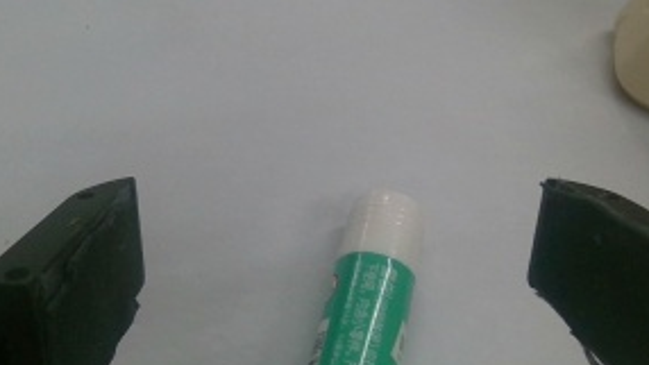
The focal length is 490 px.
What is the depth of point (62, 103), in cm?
18.6
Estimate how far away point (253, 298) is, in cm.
15.9
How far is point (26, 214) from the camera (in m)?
0.160
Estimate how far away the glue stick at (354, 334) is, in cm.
13.1
